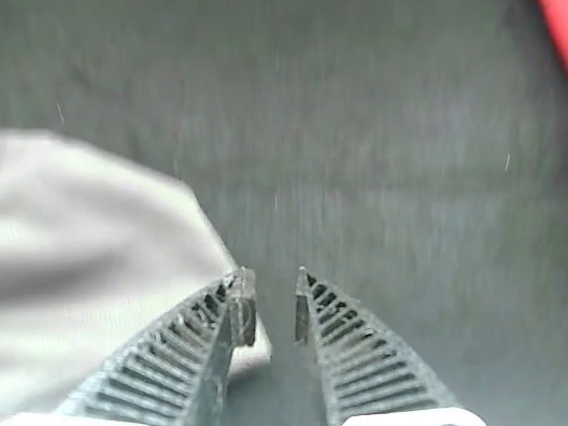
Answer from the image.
- please estimate depth for the spot at column 453, row 19
Don't use digits.
- Two hundred fourteen millimetres
- What's the straight distance from the spot at column 169, row 236 over to the spot at column 297, row 13? Don't use digits.
- One hundred eighteen millimetres
- Depth to the spot at column 99, row 301, please. Don't use digits.
- One hundred sixty millimetres
- how far is the spot at column 453, row 19 from the spot at column 378, row 166 in real life
Don't use digits.
- Eighty-two millimetres
- So how far away from us is the spot at column 297, row 13 in this picture? Don't use digits.
- Two hundred nineteen millimetres
- Depth estimate for the spot at column 169, row 236, please. Don't use digits.
- One hundred seventy-four millimetres
- Find the distance between the spot at column 554, row 20 and the spot at column 99, row 301. Don't use digits.
- Two hundred ten millimetres
